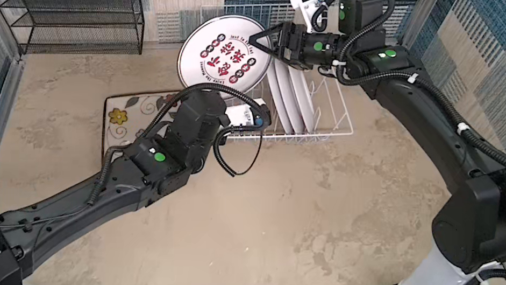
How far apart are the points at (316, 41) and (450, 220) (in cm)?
33.4
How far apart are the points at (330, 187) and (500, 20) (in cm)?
51.3
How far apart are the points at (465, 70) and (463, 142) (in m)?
0.622
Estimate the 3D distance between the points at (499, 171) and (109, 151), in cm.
47.0
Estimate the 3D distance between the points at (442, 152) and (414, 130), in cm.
5.1
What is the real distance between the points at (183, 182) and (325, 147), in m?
0.535
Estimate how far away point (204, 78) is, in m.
0.813
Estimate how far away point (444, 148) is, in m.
0.508
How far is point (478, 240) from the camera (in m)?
0.461
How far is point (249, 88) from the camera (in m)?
0.745
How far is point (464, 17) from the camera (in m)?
1.002
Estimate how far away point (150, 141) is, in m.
0.591
